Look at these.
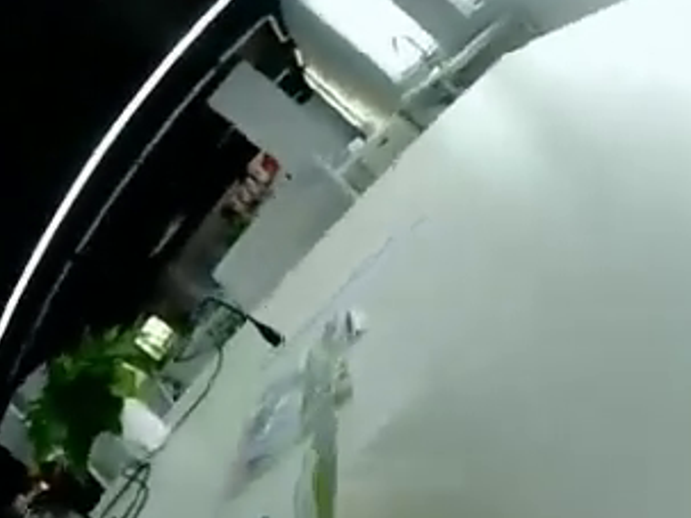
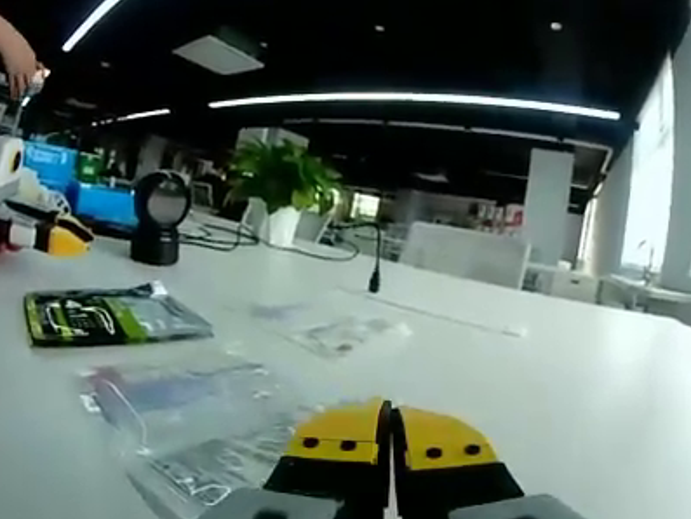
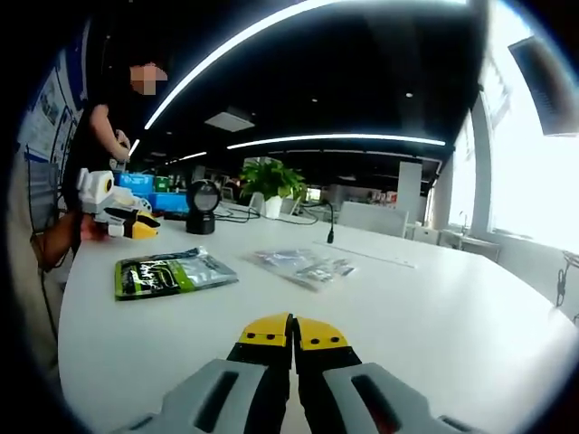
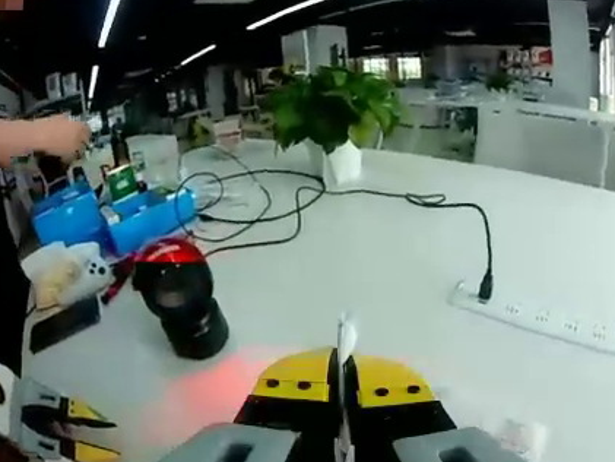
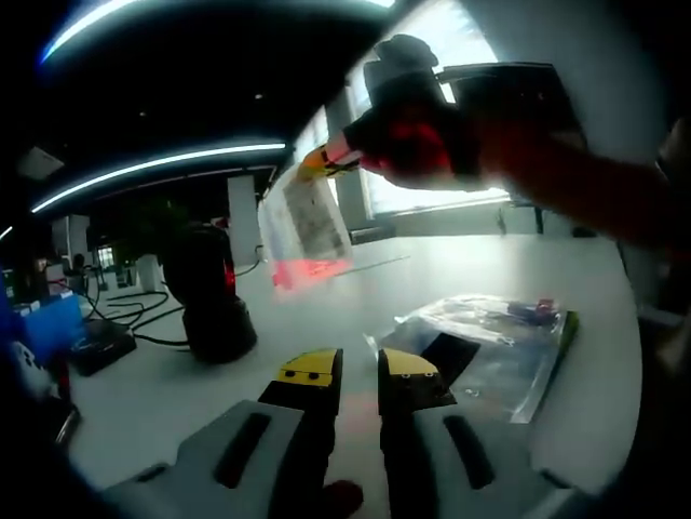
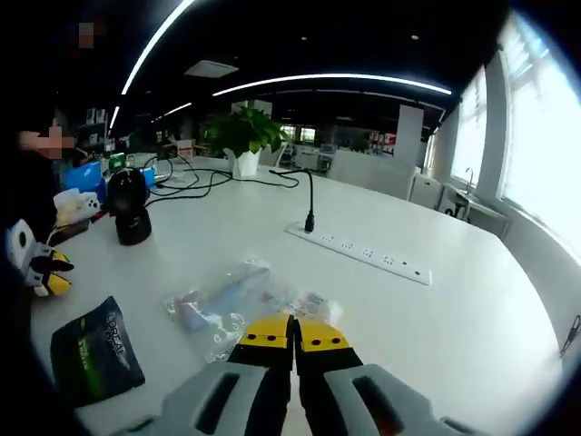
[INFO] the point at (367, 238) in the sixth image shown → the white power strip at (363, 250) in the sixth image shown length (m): 0.05
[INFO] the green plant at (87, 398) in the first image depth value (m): 0.85
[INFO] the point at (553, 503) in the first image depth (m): 0.12
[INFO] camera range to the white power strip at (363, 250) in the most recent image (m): 0.35
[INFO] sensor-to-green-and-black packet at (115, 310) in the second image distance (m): 0.26
